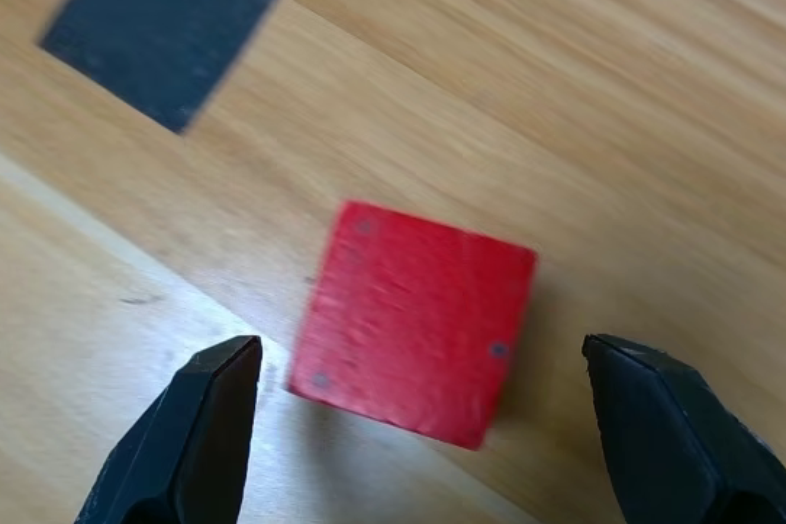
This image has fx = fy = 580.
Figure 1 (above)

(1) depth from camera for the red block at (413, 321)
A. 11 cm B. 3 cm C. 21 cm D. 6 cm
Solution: A
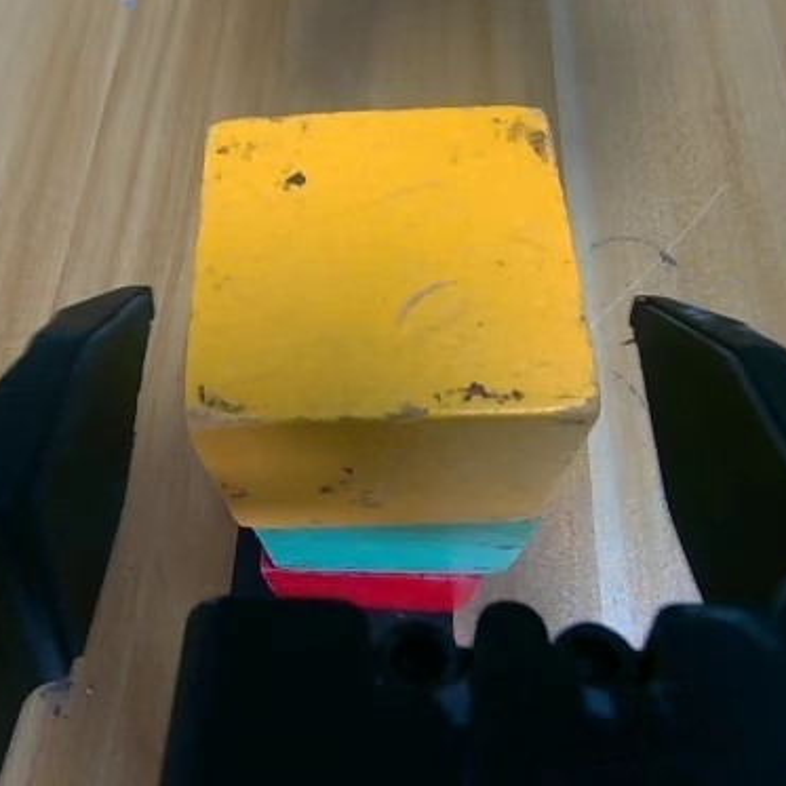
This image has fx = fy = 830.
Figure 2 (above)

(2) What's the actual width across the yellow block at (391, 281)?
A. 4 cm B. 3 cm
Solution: A
